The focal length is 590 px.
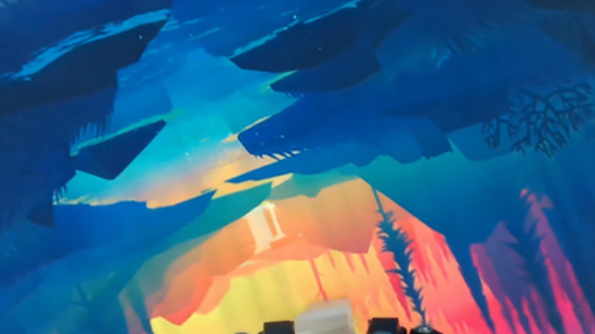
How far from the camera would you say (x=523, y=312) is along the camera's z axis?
398 mm

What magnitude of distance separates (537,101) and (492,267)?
120 mm

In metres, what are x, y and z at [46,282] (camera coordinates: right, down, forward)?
(-0.171, 0.079, 0.417)

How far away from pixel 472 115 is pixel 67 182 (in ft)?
0.931

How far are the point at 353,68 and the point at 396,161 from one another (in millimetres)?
72

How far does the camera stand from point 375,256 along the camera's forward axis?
40.6 centimetres

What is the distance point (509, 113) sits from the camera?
0.405 m

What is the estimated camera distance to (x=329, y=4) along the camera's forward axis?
0.415 metres

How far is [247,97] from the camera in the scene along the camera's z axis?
41.6 centimetres

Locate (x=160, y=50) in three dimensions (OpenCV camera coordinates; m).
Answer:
(-0.095, -0.081, 0.420)

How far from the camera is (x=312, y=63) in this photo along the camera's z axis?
41.4 centimetres

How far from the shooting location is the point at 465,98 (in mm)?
407

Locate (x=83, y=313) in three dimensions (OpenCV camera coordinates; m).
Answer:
(-0.146, 0.100, 0.415)

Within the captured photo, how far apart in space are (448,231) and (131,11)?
26.8 cm

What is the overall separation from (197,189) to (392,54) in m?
0.165

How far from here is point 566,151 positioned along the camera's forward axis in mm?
401

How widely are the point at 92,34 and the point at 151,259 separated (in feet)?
0.529

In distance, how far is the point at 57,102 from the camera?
1.386 feet
